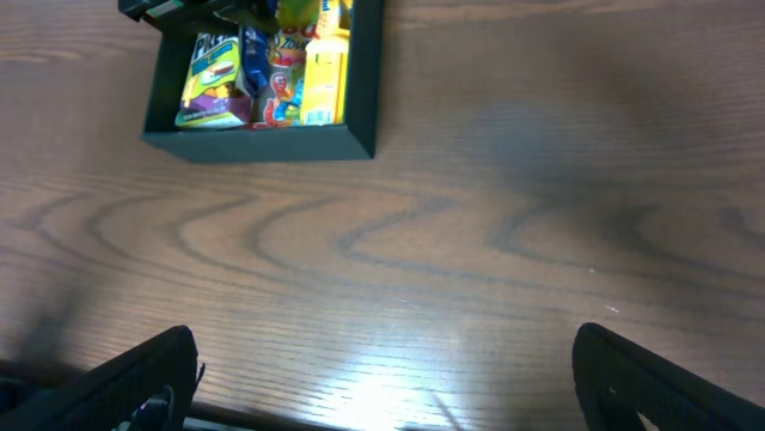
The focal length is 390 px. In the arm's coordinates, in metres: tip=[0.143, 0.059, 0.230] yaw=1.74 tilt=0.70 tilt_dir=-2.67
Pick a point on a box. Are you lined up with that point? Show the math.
Box: pixel (336, 141)
Going straight down, the gripper lands at: (450, 321)
Offset right in the picture ~ -0.090 m
Offset up in the picture ~ 0.150 m
Picture right, in the arm's axes = (cos(yaw), sin(yaw)) = (cos(1.74), sin(1.74)) = (-0.168, 0.986)
Picture up, in the arm's axes = (-sin(yaw), cos(yaw)) = (-0.986, -0.168)
Move = offset right * picture right + offset up * picture up = -0.090 * (-0.168, 0.986) + 0.150 * (-0.986, -0.168) = (-0.133, -0.114) m
Target = tip + move = (0.143, 0.059) + (-0.133, -0.114) = (0.010, -0.055) m
Distance to move = sqrt((-0.133)**2 + (-0.114)**2) = 0.175 m
Lined up (within 0.02 m)? 0.175 >= 0.02, so no
